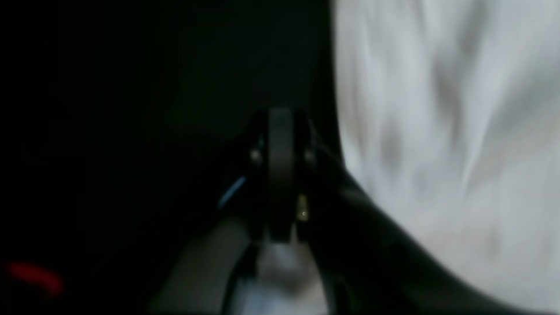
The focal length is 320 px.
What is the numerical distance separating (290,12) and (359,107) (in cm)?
6.4

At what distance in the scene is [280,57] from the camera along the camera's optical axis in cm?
16.8

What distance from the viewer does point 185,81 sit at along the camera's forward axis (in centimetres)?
16.9

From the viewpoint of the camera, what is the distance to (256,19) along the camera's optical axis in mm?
166

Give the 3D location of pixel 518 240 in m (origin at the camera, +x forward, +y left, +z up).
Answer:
(0.173, -0.130, -0.045)

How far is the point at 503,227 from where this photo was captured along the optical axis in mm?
173

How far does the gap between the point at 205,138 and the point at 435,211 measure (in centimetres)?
13.1

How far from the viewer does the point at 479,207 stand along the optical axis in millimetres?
173

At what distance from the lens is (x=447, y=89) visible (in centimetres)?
16.8

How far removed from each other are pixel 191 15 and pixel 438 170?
0.516ft

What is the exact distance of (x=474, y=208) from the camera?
0.173 meters

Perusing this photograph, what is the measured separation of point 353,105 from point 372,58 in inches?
1.05

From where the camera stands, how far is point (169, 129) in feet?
0.561

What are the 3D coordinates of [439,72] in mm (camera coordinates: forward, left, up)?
(167, -85, 46)

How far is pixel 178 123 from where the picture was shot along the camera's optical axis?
0.560 ft

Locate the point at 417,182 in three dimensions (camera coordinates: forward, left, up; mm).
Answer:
(172, -74, -14)

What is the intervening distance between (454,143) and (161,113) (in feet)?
0.525

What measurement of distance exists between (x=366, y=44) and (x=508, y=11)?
78 millimetres
